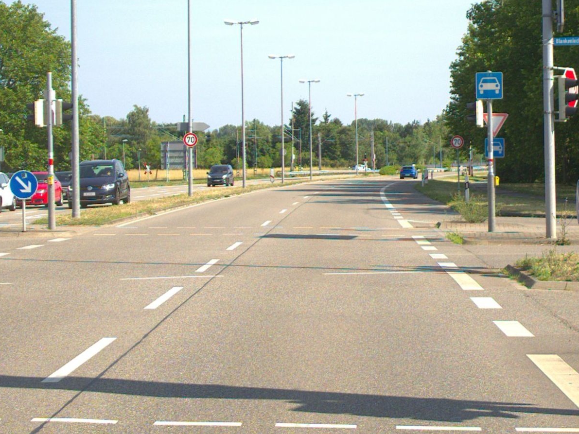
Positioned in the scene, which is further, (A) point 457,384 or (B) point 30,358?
(B) point 30,358

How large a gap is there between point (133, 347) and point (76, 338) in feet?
2.96

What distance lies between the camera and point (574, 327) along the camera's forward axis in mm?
15943

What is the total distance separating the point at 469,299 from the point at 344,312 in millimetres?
2335

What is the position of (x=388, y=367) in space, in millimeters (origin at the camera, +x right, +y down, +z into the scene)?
(749, 1137, 12668)

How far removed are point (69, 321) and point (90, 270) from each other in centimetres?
752

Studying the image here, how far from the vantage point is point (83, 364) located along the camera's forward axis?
1264cm

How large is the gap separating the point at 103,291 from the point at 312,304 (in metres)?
3.07

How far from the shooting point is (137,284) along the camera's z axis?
20735mm

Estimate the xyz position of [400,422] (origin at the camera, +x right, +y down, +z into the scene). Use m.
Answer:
(0.67, 1.23, 10.07)

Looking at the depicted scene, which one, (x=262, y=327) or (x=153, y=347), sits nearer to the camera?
(x=153, y=347)

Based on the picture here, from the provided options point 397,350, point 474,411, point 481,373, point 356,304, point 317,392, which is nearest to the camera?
point 474,411

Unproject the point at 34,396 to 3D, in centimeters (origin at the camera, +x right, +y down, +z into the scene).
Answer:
(-167, 117, 1095)

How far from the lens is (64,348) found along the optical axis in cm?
1362

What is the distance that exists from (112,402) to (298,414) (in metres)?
1.29

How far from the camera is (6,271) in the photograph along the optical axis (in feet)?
76.1

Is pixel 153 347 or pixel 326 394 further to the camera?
pixel 153 347

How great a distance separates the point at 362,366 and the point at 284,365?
595 mm

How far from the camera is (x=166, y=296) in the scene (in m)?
19.2

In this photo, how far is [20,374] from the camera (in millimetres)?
11965

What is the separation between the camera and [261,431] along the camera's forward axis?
9671 mm

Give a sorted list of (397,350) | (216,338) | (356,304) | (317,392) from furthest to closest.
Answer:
(356,304), (216,338), (397,350), (317,392)

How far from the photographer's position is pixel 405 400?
35.9 ft
